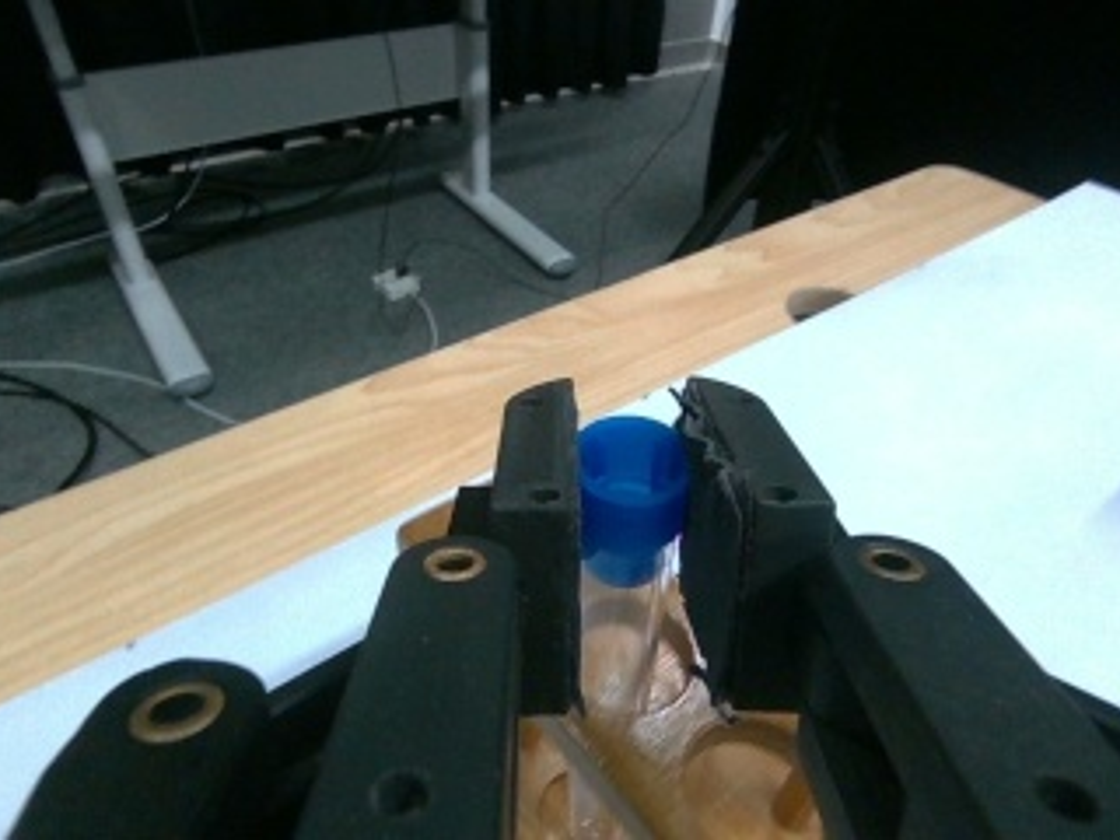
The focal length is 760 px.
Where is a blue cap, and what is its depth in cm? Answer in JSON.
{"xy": [631, 449], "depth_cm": 9.4}
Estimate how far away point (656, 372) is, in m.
0.359
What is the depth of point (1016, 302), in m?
0.384
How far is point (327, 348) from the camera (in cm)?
136.1
